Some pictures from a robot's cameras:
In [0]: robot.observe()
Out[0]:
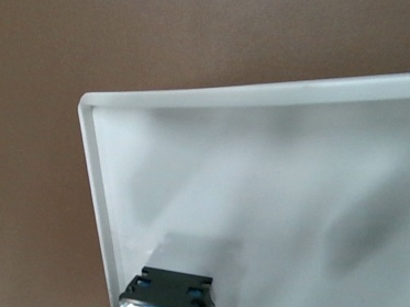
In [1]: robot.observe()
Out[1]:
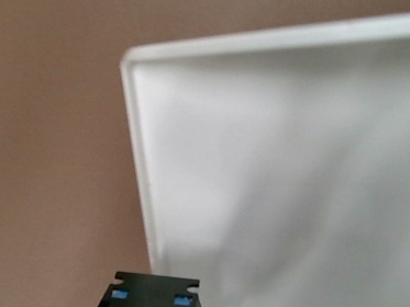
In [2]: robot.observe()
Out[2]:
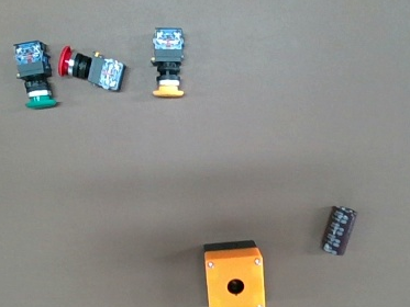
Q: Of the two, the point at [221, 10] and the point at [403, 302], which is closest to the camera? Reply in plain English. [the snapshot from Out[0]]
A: That's the point at [403, 302].
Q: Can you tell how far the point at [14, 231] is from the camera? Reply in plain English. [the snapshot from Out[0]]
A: The depth is 27.0cm.
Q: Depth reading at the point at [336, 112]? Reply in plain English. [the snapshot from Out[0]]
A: It's about 17.2cm away.
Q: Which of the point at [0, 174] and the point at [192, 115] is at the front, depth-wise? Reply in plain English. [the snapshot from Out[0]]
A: the point at [192, 115]
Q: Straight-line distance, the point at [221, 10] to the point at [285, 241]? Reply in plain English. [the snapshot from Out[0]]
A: Looks like 11.8cm.
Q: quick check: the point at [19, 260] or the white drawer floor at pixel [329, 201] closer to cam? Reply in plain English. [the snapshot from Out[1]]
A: Pretty sure it's the white drawer floor at pixel [329, 201].
